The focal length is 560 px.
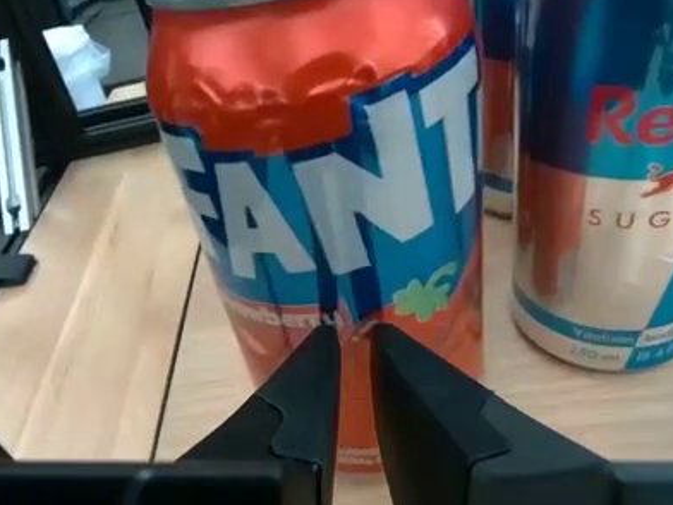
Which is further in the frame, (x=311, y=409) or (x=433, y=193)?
(x=433, y=193)

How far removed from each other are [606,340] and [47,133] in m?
0.45

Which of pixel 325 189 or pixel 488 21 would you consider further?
pixel 488 21

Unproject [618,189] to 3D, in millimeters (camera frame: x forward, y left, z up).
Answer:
(127, -63, 14)

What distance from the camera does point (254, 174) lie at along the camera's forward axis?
90 mm

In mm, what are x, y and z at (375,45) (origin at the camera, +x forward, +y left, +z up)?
(83, -6, 31)

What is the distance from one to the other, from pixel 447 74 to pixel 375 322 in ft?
0.15

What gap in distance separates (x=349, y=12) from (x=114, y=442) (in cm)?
19.9

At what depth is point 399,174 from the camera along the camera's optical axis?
0.303 ft

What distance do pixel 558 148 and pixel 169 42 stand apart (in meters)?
0.09

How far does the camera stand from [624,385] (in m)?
0.16

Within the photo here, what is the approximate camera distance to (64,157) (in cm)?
46.3

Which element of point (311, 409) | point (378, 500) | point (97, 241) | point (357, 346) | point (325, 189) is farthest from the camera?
point (97, 241)

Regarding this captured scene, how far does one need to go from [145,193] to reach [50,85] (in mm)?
137

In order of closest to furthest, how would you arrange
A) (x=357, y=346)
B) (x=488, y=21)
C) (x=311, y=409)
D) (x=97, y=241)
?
(x=311, y=409) → (x=357, y=346) → (x=488, y=21) → (x=97, y=241)

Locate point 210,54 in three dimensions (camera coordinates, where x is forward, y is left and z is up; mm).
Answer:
(85, 20, 31)

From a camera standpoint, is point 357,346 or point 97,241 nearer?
point 357,346

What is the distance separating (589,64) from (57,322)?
27.5cm

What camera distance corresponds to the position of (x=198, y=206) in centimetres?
10.4

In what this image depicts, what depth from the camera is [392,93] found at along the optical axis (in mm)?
85

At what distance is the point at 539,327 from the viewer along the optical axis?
0.17 meters

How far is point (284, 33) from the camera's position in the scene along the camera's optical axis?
8.1 centimetres

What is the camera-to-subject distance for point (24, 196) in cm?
38.7
